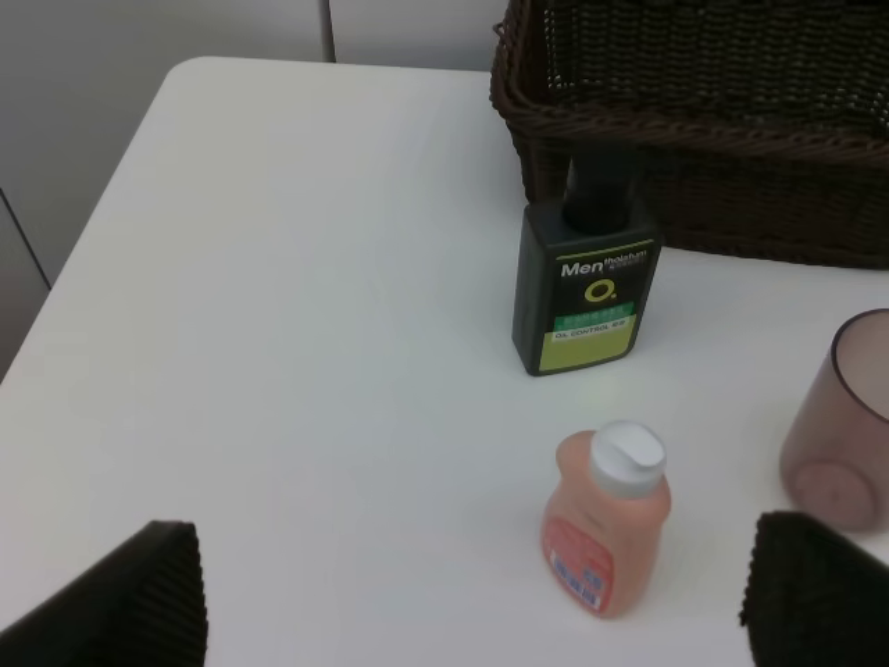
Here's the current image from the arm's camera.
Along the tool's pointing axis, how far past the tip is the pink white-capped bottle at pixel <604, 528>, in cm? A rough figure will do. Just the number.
22

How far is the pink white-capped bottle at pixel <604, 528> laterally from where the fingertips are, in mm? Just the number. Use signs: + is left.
-67

